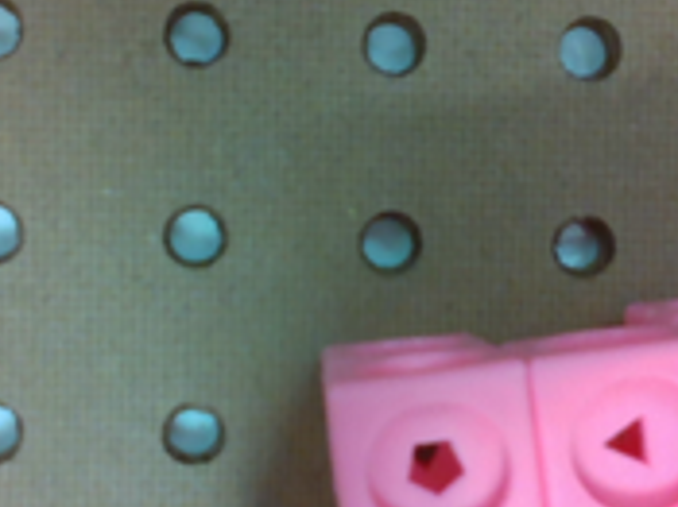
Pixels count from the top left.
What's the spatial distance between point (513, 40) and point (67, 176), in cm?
6.0
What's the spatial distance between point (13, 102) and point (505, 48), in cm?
6.3
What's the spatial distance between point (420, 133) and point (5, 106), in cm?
5.2
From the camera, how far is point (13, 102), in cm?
15.0
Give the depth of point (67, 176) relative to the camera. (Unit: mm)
150
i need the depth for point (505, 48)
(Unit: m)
0.155
